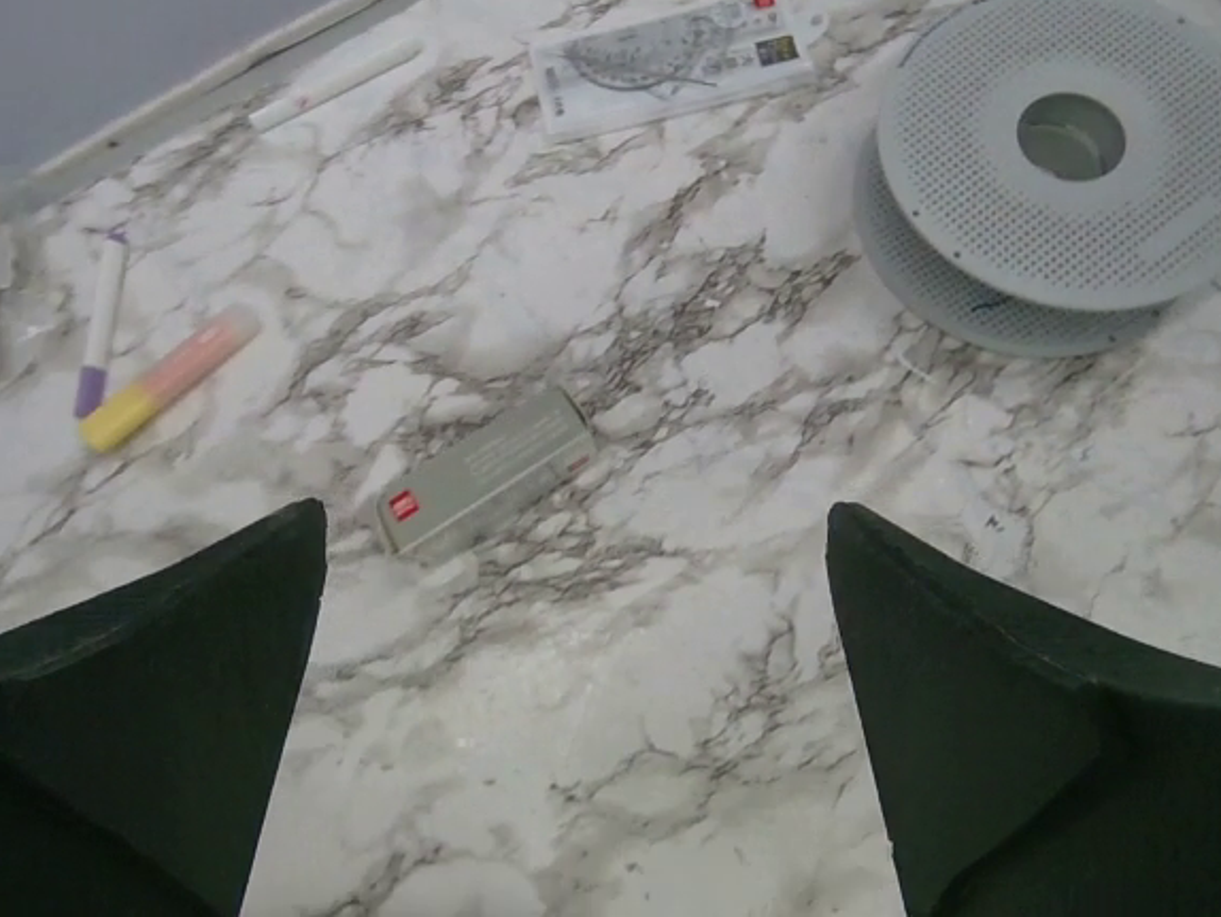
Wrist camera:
| the printed card maximum length | 17.9 cm |
| the small grey box longest visible dimension | 11.5 cm |
| the small grey box distance to camera | 41.7 cm |
| the printed card camera distance | 54.5 cm |
